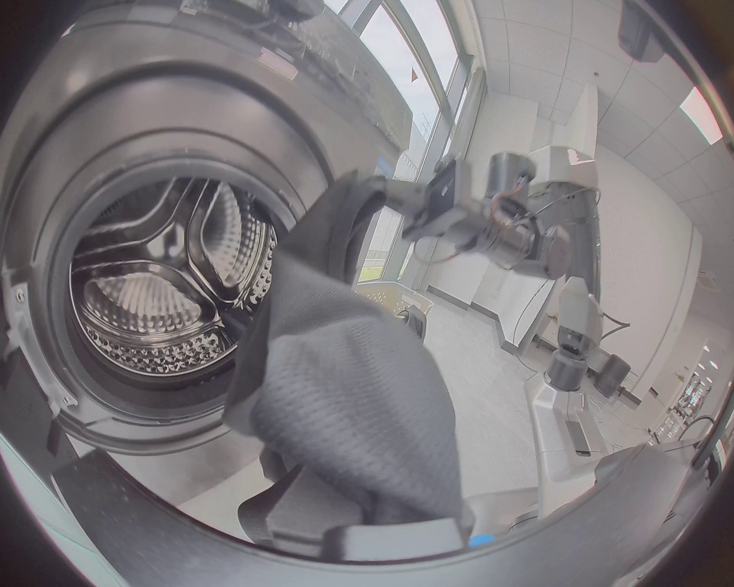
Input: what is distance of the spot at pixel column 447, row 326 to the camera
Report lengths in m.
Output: approximately 1.65 meters
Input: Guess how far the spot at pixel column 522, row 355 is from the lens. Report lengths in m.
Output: approximately 1.52 meters
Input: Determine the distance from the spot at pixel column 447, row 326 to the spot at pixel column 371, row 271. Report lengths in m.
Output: approximately 0.89 meters
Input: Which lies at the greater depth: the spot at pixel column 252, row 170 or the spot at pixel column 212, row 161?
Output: the spot at pixel column 252, row 170
